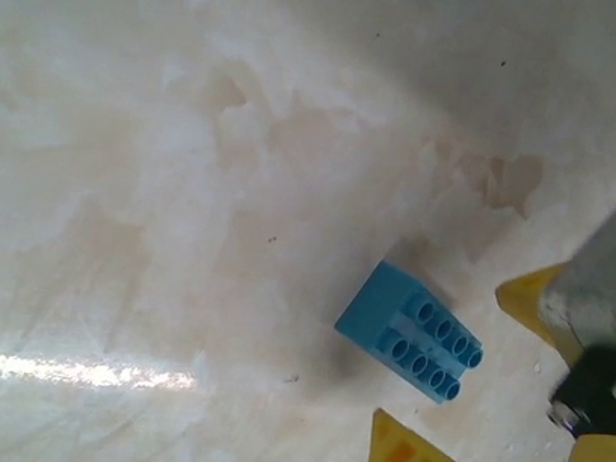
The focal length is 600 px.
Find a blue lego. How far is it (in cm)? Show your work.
Location: (394, 320)
Edges: (390, 367), (438, 301)
Apparent span = sqrt((438 - 390)**2 + (367 - 301)**2) = 82 px
True span ~ 3.0 cm
Depth = focal length * true span / apparent span = 600 * 3.0 / 82 = 22.0 cm
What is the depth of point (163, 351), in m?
0.185
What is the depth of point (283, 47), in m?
0.170
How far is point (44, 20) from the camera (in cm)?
13.4
